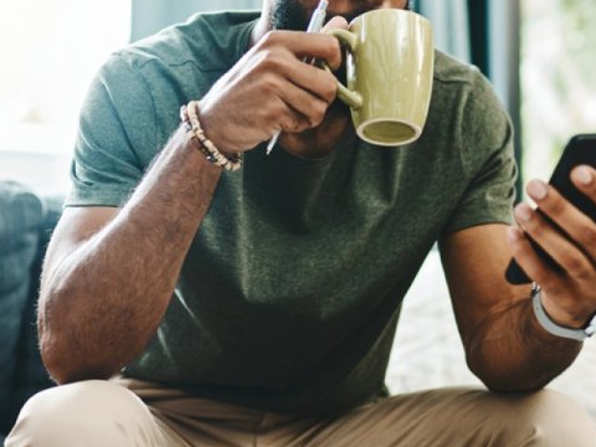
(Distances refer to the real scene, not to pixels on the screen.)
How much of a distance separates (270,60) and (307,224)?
0.33m

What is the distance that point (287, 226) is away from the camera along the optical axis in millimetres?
1463

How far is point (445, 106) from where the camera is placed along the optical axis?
5.03 feet

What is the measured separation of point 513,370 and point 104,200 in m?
0.50

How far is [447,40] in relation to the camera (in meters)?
3.23

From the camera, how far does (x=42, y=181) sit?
3.01m

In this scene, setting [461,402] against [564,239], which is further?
[461,402]

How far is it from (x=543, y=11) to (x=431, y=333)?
2.51 m

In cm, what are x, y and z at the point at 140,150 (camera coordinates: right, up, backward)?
(-19, 9, -146)

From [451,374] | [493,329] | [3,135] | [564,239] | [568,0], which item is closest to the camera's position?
[564,239]

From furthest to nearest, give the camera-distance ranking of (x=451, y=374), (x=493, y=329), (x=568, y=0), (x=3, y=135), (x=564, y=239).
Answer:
1. (x=568, y=0)
2. (x=3, y=135)
3. (x=451, y=374)
4. (x=493, y=329)
5. (x=564, y=239)

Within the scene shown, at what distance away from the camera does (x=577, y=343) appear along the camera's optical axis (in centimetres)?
124

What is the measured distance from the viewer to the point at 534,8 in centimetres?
434

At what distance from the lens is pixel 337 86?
1.18m

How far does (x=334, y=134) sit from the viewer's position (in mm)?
1464

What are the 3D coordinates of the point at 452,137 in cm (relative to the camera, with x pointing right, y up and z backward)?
(20, 11, -152)

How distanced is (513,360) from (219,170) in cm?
38

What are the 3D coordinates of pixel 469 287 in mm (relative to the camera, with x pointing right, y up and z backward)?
(209, -78, -1472)

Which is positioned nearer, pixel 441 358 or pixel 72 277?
pixel 72 277

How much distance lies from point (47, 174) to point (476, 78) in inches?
65.2

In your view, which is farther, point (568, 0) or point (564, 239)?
point (568, 0)

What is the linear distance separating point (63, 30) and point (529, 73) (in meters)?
1.92

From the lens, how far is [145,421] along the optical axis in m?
1.24
